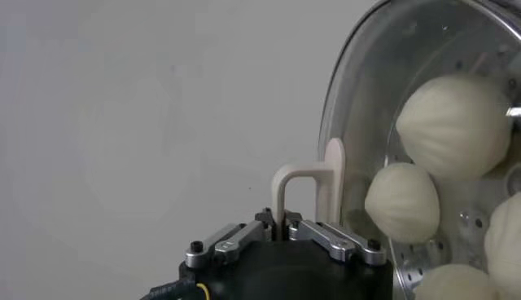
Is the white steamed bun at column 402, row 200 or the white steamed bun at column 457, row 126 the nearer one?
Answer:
white steamed bun at column 457, row 126
